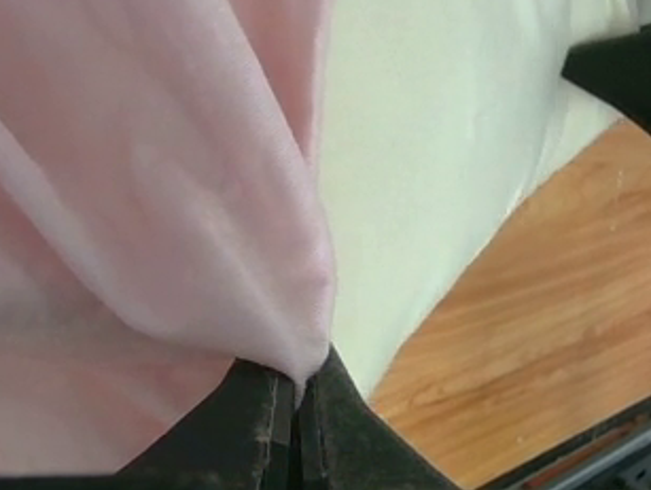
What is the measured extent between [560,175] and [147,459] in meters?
0.419

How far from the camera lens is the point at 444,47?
27.8 cm

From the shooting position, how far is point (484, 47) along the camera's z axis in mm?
292

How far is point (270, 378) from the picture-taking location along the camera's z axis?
112mm

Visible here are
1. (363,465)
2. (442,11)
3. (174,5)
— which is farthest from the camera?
(442,11)

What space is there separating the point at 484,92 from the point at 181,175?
0.179 metres

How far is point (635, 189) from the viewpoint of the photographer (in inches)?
21.40

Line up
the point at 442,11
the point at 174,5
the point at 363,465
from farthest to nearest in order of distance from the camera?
the point at 442,11
the point at 174,5
the point at 363,465

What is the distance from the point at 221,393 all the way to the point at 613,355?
53.0 cm

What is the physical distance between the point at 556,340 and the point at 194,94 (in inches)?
16.46

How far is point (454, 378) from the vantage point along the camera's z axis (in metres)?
0.444

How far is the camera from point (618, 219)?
53.6 cm

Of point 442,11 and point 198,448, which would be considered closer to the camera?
point 198,448

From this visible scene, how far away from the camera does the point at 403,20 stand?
264mm

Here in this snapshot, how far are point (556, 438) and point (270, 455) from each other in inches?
19.82

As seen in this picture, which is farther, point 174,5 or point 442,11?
point 442,11

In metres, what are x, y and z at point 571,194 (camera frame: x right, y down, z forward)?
(0.143, -0.030, 0.486)

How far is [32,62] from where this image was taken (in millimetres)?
157

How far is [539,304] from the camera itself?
0.491 meters

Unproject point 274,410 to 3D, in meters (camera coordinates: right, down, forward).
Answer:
(-0.006, 0.020, 0.100)

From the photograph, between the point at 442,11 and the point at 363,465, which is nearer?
the point at 363,465

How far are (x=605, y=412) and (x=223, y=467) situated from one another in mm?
566

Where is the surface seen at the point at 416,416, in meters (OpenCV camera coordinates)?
(0.046, 0.088, 0.426)
